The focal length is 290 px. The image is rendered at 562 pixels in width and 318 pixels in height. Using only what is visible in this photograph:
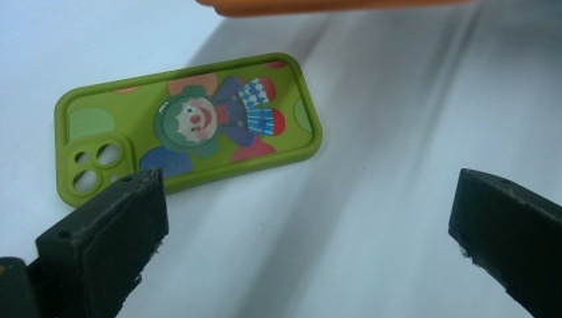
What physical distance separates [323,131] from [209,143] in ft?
0.24

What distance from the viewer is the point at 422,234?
0.562ft

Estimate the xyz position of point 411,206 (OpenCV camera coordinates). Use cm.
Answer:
(8.0, 2.9, 17.7)

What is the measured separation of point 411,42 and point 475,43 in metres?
0.05

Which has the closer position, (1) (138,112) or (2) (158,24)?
(1) (138,112)

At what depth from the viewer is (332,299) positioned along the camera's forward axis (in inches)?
6.10

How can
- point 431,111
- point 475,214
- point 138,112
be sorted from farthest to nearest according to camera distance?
point 431,111 > point 138,112 > point 475,214

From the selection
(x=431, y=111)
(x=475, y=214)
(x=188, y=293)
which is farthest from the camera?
(x=431, y=111)

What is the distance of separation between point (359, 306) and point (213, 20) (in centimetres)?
21.3

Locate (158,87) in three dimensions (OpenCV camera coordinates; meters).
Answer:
(-0.076, -0.044, 0.179)

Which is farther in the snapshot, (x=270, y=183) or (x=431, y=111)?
(x=431, y=111)

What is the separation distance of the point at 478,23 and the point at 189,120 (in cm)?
24.2

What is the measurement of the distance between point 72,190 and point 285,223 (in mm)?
116

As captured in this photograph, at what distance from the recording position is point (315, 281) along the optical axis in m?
0.16

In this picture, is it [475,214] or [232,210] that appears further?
[232,210]

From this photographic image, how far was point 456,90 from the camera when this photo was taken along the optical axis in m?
0.21

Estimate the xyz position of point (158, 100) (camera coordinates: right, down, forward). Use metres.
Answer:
(-0.074, -0.035, 0.175)

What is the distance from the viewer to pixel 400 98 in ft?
0.67

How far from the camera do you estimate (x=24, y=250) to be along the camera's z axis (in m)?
0.15

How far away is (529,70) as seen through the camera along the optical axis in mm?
223

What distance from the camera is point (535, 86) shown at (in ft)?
0.71

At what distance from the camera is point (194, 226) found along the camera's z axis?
0.16 m

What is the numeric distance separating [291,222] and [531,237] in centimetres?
11.6
